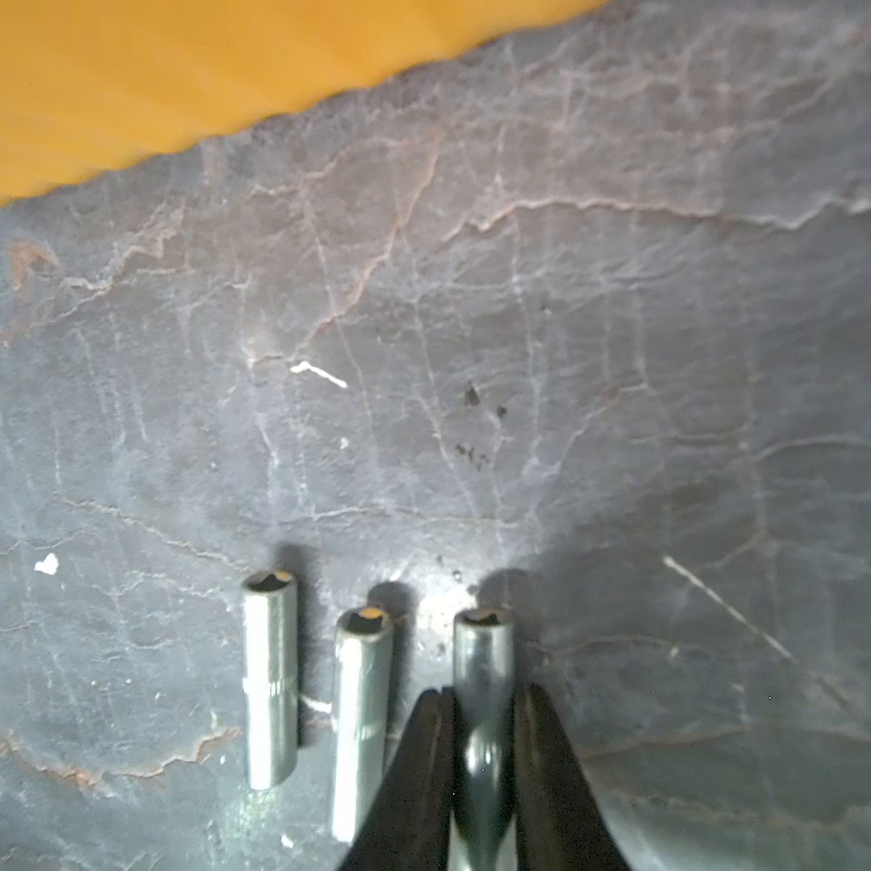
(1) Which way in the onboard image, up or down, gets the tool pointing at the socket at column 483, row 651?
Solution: Up, toward the socket at column 483, row 651.
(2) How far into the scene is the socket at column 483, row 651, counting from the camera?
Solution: The camera is 8.9 cm from the socket at column 483, row 651.
